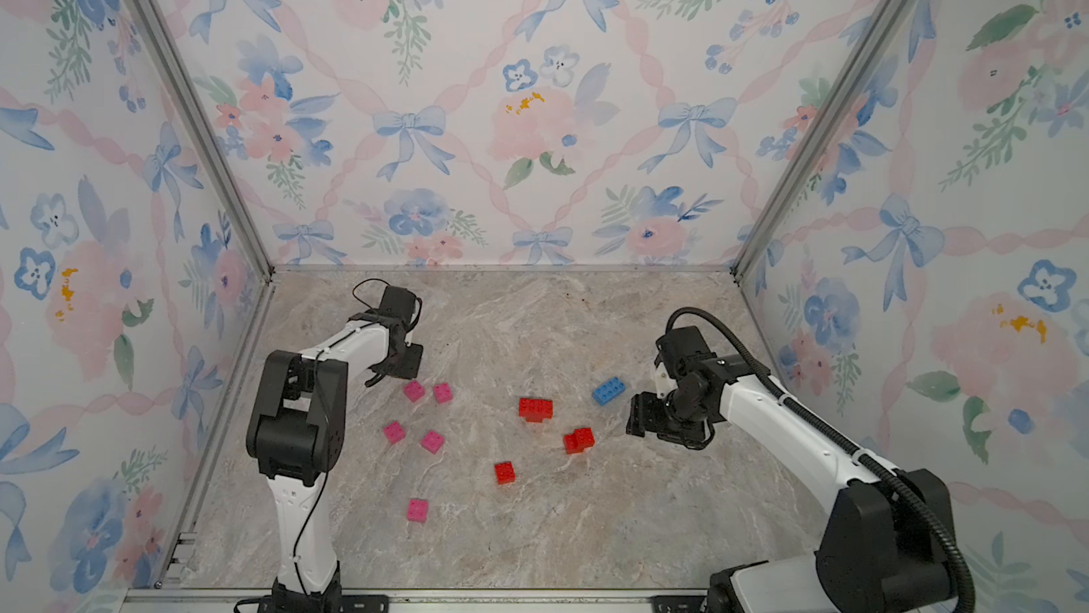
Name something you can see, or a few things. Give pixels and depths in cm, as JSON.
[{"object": "red 2x4 lego brick", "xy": [531, 409], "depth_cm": 95.1}, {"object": "blue 2x4 lego brick", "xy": [608, 391], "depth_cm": 99.3}]
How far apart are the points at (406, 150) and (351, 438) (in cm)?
58.8
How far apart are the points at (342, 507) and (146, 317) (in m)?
0.46
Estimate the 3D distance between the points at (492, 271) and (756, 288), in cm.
65.0
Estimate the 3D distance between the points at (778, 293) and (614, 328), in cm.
38.0
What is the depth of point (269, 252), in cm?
123.3
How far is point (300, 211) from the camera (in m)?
1.14
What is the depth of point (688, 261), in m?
1.26
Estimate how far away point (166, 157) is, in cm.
88.4
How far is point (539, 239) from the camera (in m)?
1.21
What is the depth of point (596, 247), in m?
1.23
